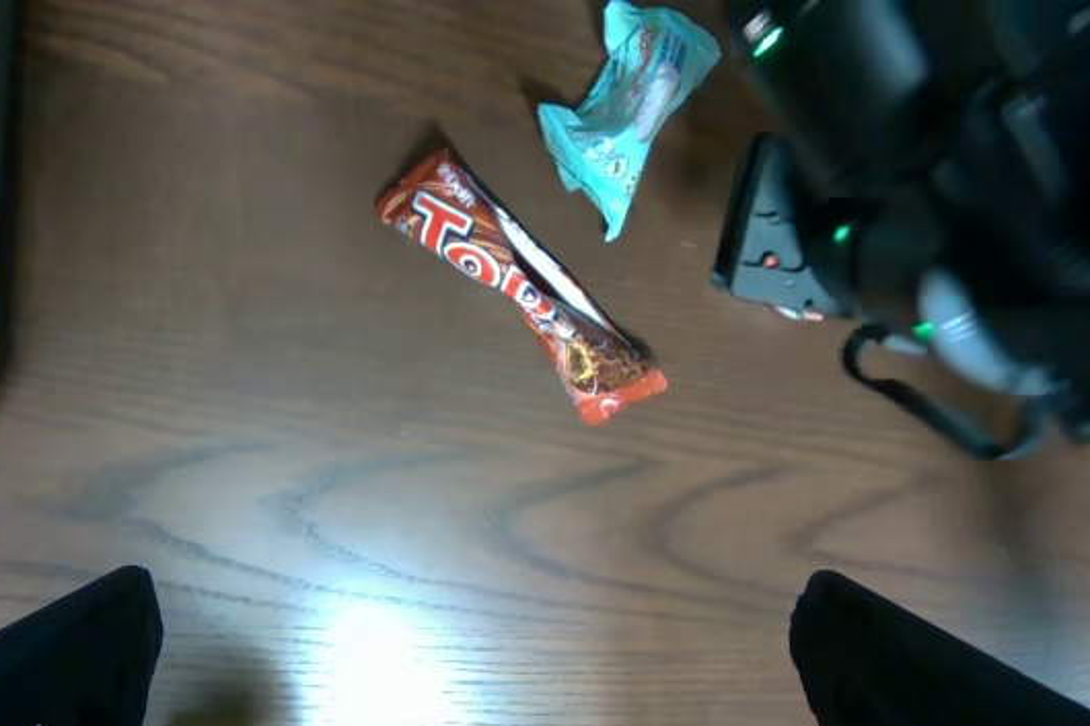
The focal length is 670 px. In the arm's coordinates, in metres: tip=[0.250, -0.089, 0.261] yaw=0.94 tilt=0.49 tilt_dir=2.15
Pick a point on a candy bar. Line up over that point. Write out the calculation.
Candy bar: pixel (517, 288)
Spot straight below the gripper: (376, 433)
Gap right in the image ~ 0.066 m
Gap up in the image ~ 0.074 m
Image right, in the arm's axes = (cos(yaw), sin(yaw)) = (cos(0.94), sin(0.94)) = (0.590, 0.808)
Image up, in the arm's axes = (-sin(yaw), cos(yaw)) = (-0.808, 0.590)
Move = gap right * image right + gap up * image up = 0.066 * (0.590, 0.808) + 0.074 * (-0.808, 0.590) = (-0.021, 0.097) m
New position = tip + move = (0.250, -0.089) + (-0.021, 0.097) = (0.229, 0.008) m
Distance to move = sqrt((-0.021)**2 + 0.097**2) = 0.099 m
Lined up already (within 0.02 m)? 0.099 >= 0.02, so no
